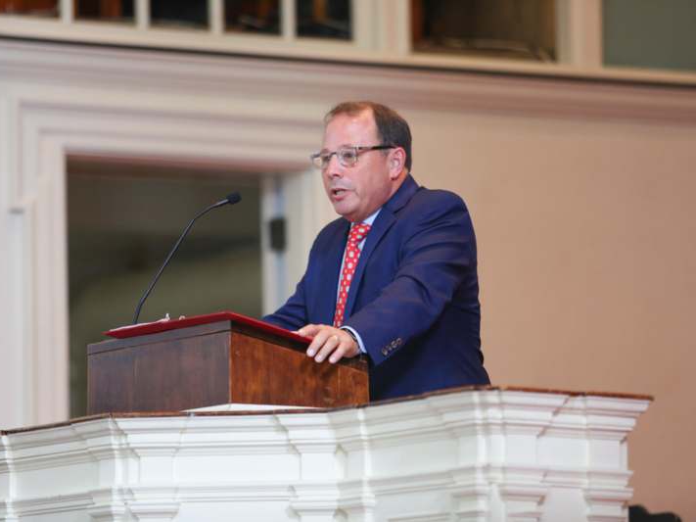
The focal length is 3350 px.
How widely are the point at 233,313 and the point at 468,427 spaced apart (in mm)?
897

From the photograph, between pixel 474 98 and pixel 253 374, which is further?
pixel 474 98

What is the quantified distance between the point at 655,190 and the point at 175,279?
7496mm

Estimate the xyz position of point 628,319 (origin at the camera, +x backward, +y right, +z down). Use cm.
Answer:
(-1587, 133, 28)

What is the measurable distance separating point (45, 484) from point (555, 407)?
4.64 ft

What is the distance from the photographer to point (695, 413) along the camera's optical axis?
52.2 feet

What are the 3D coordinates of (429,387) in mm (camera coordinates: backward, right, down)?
(-8868, 215, 334)

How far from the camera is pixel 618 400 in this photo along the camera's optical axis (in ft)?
24.3

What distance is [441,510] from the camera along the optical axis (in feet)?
23.7

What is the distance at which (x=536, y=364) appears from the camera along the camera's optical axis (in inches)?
609

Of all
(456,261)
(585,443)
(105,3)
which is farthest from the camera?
(105,3)

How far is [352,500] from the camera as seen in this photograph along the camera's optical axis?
7.45 metres

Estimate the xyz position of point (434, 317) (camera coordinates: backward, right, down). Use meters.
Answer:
(-8.56, 0.22, 0.14)

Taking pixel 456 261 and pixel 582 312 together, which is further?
pixel 582 312

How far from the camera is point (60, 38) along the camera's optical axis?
14175 mm

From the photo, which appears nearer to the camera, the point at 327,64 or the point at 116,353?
the point at 116,353

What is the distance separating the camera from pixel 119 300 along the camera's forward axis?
903 inches

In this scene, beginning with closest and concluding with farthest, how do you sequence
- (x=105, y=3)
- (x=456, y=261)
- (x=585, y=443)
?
(x=585, y=443), (x=456, y=261), (x=105, y=3)

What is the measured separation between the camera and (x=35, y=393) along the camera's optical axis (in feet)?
45.2

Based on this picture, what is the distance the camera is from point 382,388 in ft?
29.2

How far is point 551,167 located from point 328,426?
27.5ft

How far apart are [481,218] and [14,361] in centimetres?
266

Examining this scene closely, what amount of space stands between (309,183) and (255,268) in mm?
7102
